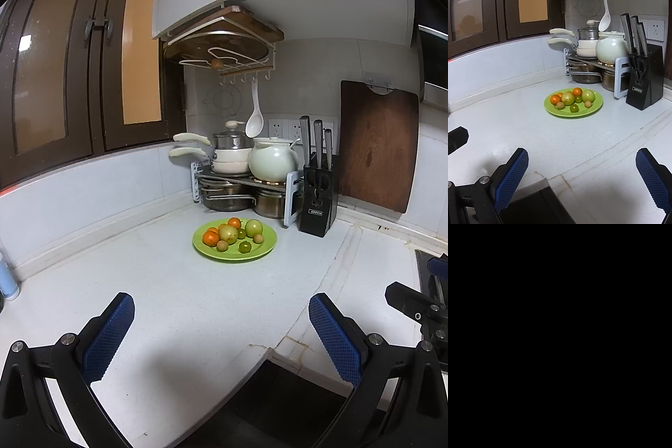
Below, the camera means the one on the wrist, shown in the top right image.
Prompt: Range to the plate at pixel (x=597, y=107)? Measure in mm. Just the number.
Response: 493

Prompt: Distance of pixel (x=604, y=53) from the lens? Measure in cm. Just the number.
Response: 52.2

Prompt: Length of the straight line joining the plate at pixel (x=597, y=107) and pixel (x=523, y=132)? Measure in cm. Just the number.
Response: 25.6

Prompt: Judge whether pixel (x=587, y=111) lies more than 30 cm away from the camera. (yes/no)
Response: Yes

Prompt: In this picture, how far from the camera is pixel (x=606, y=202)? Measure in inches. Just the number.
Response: 9.2

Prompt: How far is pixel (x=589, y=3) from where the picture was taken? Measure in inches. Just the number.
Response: 24.9

